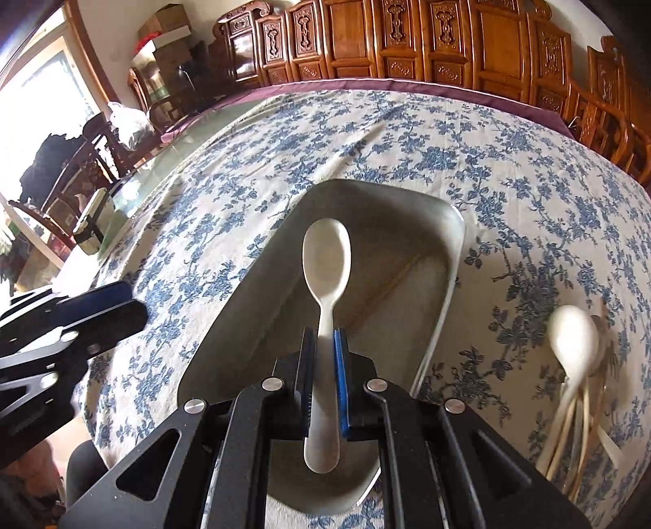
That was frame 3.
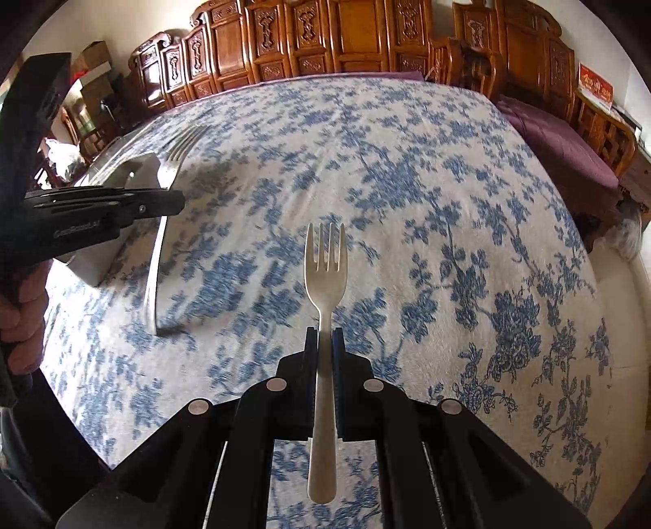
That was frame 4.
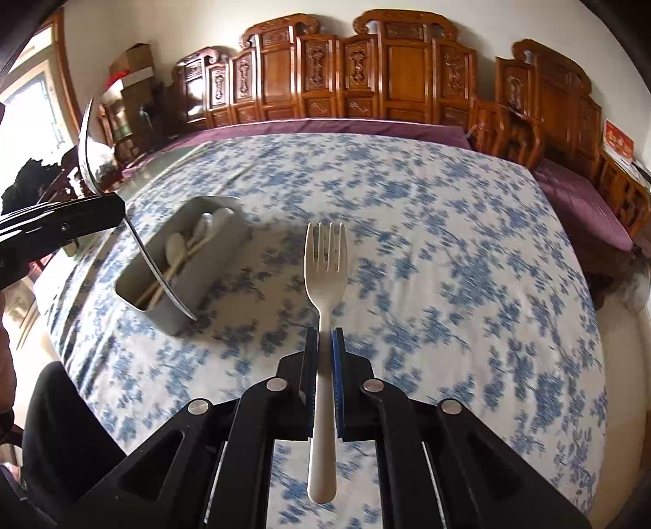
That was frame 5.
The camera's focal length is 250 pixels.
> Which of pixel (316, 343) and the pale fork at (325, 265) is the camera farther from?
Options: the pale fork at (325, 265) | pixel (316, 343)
the pale fork at (325, 265)
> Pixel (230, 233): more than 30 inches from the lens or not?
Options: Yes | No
No
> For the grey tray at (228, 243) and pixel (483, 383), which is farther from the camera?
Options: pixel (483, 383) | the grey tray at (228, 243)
the grey tray at (228, 243)
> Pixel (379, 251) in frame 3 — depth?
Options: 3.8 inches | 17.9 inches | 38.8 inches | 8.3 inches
8.3 inches
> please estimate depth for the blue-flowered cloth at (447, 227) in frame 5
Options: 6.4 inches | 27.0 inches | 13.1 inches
13.1 inches
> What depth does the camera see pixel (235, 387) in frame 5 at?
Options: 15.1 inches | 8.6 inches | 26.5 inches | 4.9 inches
8.6 inches
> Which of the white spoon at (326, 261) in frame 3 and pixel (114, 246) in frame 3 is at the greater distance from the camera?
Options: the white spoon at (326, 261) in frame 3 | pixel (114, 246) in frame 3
pixel (114, 246) in frame 3
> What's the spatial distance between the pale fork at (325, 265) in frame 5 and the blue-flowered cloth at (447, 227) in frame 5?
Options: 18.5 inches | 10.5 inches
10.5 inches
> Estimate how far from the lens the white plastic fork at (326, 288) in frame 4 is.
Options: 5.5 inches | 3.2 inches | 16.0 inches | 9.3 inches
5.5 inches
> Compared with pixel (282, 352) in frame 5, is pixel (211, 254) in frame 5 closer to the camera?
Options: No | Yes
No
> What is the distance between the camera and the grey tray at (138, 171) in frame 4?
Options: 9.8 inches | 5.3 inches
9.8 inches
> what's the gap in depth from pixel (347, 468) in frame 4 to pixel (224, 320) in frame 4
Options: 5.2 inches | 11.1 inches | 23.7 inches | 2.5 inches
2.5 inches
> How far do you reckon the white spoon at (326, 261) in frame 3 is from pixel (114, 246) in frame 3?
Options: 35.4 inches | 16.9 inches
16.9 inches
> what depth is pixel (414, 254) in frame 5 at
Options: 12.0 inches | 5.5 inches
12.0 inches
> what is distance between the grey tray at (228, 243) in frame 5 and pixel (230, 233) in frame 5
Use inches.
0.6 inches
